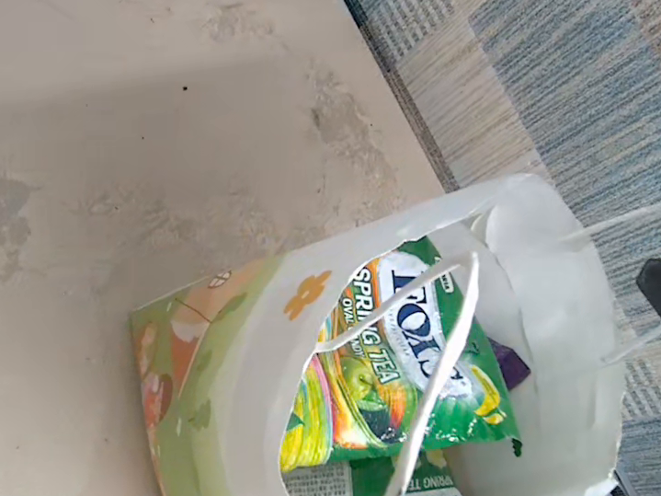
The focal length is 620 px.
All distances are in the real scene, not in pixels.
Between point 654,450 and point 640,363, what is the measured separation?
0.11 m

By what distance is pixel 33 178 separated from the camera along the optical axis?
1.469 feet

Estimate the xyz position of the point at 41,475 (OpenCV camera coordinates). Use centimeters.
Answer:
(-18.4, 13.5, 37.9)

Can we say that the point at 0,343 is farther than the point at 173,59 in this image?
No

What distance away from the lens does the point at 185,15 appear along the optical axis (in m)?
0.60

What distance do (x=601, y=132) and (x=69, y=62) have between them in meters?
0.52

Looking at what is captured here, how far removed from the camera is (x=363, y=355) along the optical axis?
1.013ft

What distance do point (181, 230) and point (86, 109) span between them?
4.52 inches

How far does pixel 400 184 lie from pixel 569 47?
21.7 cm

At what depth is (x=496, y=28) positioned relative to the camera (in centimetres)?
70.5

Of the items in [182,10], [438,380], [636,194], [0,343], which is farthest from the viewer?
[636,194]

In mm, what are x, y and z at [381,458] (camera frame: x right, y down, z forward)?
(26, 104, 319)

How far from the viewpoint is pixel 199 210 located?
52.6cm

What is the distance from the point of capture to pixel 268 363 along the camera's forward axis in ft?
0.85

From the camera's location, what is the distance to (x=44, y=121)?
18.51 inches

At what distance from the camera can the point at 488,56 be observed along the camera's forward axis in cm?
72.0

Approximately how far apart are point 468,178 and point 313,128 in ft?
0.78

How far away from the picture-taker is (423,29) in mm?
764

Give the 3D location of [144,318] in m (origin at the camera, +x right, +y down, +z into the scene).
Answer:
(-0.131, 0.047, 0.428)

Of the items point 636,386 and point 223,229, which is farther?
point 636,386

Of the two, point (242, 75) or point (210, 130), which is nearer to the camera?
point (210, 130)

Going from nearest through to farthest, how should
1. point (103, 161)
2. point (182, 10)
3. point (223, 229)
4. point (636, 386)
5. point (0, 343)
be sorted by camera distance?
point (0, 343)
point (103, 161)
point (223, 229)
point (182, 10)
point (636, 386)

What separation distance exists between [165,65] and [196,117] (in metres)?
0.05
